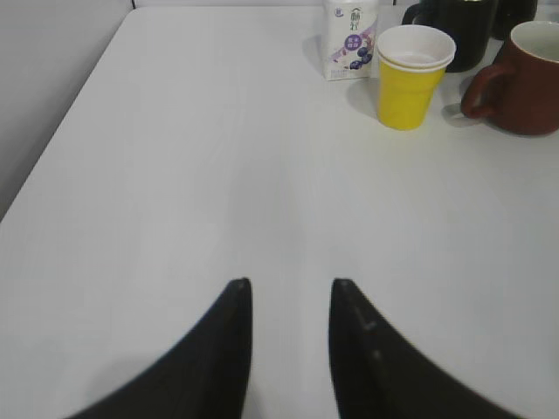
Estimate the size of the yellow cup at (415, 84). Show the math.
Actual size: about 9.9 cm
Opposite edges: (415, 25), (415, 127)
Size in the image = 127 - 25 = 102 px
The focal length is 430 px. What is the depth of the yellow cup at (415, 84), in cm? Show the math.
Distance = focal length * actual size / size in the image = 430 * 9.9 / 102 = 41.7 cm
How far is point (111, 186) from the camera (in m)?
0.40
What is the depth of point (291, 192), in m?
0.39
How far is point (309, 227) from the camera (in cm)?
36.3
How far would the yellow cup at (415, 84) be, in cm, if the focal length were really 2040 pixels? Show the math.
Distance = focal length * actual size / size in the image = 2040 * 9.9 / 102 = 198.0 cm
